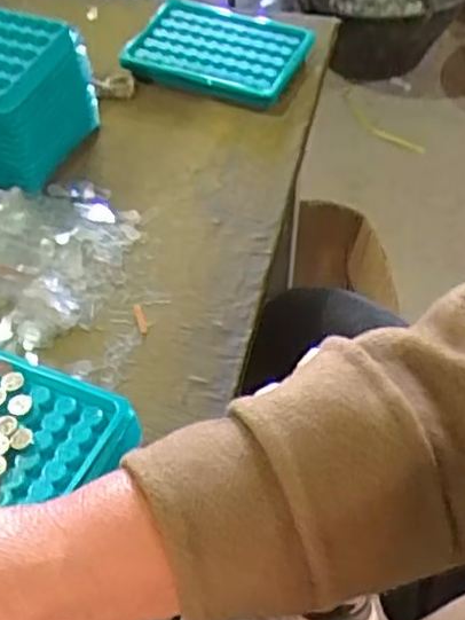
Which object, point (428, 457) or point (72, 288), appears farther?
point (72, 288)

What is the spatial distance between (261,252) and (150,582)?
28.6 cm

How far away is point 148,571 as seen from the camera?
23.0 cm

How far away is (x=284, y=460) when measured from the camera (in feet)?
0.800

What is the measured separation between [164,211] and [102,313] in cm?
9.3

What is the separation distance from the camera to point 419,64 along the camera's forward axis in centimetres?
196.3

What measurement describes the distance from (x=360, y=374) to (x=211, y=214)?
0.871 ft

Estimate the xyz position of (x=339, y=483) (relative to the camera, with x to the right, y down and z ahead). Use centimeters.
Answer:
(3.6, 5.7, 24.4)

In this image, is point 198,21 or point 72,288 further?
point 198,21

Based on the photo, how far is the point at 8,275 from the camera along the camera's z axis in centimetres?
46.5

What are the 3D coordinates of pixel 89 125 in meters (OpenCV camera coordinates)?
(-0.104, -0.132, 0.566)

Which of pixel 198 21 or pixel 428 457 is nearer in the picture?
pixel 428 457

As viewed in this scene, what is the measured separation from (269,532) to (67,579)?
0.220 feet

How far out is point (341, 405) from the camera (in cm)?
25.6

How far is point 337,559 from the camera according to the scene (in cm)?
24.9

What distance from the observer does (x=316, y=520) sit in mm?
243

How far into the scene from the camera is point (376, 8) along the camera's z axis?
2055 mm

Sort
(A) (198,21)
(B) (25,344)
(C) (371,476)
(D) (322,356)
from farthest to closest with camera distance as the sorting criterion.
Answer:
(A) (198,21) → (B) (25,344) → (D) (322,356) → (C) (371,476)

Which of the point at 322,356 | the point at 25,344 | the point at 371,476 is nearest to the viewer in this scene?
the point at 371,476

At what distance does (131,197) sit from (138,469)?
314mm

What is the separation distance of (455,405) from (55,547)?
0.147 metres

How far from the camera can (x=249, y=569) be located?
0.793ft

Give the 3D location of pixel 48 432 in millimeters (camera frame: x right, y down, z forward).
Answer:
(-90, 60, 358)
